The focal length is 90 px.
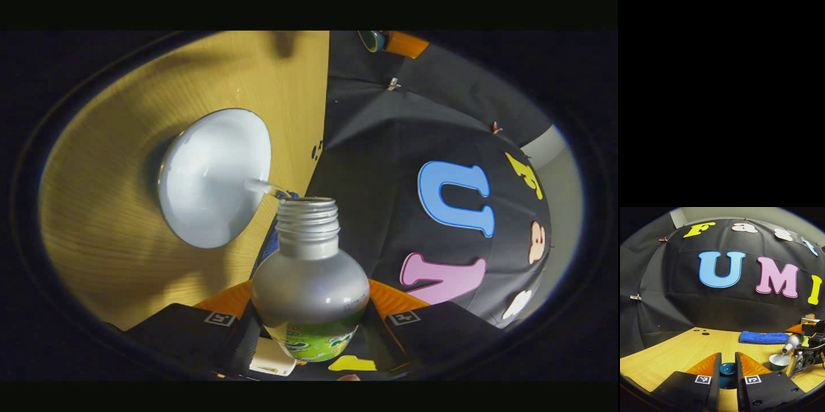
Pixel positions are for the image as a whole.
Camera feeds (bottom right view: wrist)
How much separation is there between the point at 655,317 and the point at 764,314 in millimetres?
816

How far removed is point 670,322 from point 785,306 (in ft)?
3.007

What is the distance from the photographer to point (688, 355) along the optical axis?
0.287 m

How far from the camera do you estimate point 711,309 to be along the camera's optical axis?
0.671 metres

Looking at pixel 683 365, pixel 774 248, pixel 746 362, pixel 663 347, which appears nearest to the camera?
pixel 746 362

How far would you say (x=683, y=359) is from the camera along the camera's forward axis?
0.250 m

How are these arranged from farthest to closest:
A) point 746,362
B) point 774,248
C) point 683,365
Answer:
1. point 774,248
2. point 683,365
3. point 746,362

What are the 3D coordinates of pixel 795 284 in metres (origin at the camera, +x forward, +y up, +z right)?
(0.552, 0.237, 0.586)

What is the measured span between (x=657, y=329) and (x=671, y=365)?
0.490 metres

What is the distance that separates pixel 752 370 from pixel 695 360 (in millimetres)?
252

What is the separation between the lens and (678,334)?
672mm

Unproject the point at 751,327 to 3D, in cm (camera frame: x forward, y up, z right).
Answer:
(66.7, -15.7, 22.1)

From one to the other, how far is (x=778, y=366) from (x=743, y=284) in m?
0.579

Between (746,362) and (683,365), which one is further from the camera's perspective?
(683,365)

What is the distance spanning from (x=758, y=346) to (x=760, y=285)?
0.462 m

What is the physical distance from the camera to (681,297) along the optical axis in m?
0.643

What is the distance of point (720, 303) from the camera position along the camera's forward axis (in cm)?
65.3

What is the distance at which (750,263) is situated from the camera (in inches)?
22.45

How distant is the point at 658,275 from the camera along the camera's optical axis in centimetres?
53.3

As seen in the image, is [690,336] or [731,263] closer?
[690,336]

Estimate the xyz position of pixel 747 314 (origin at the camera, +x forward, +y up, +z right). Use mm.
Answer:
(650, -38, 184)

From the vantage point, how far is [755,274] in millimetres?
584
